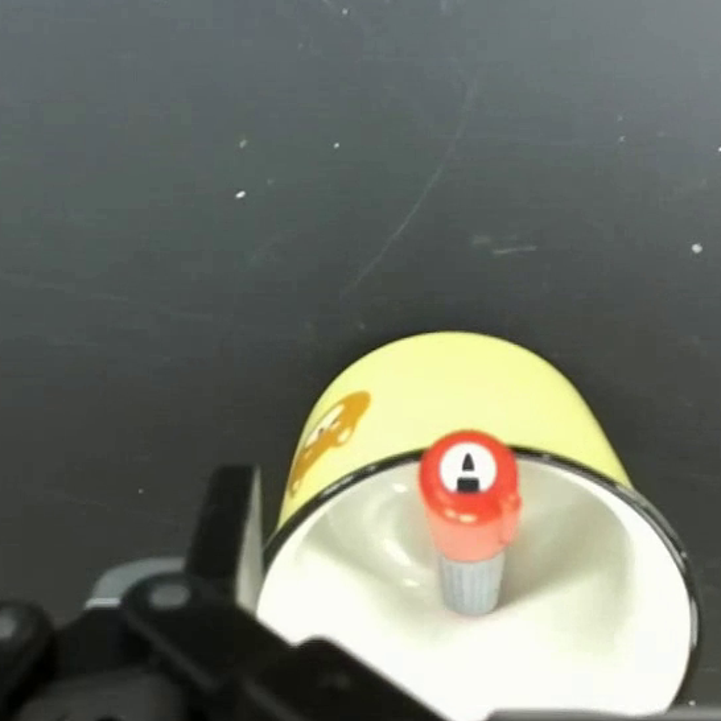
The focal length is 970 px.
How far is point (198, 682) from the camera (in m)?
0.10
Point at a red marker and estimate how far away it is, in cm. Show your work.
Location: (472, 482)
Endpoints: (431, 531), (519, 511)
Size in the image = √((519 - 431)² + (531 - 511)²) = 90 px
Actual size ≈ 1.7 cm
Depth = focal length · actual size / size in the image = 970 · 1.7 / 90 = 18.3 cm
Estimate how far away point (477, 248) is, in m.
0.26
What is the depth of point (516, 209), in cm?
25.4
